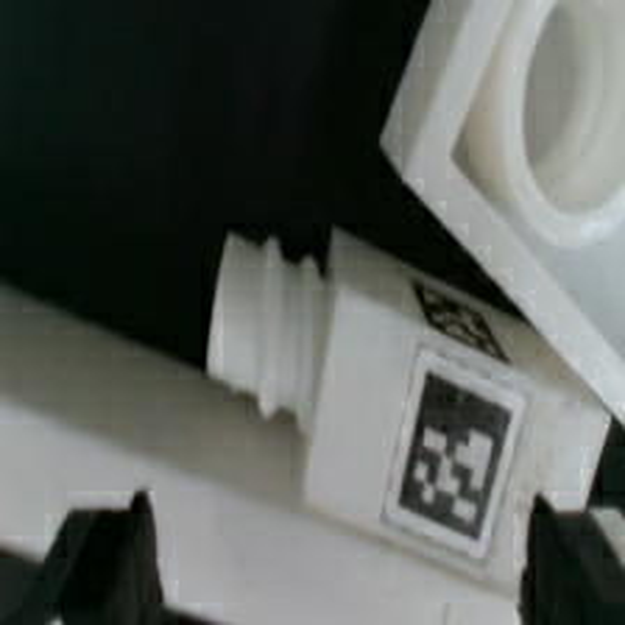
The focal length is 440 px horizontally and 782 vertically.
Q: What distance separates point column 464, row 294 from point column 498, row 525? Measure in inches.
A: From point column 464, row 294 to point column 498, row 525 it is 1.4 inches.
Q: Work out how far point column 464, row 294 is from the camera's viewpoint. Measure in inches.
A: The distance from the camera to point column 464, row 294 comes out to 4.8 inches.
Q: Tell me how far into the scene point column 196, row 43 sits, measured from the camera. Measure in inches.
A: The camera sees point column 196, row 43 at a depth of 4.4 inches.
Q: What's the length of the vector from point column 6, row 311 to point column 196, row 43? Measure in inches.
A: Between point column 6, row 311 and point column 196, row 43, the distance is 2.5 inches.
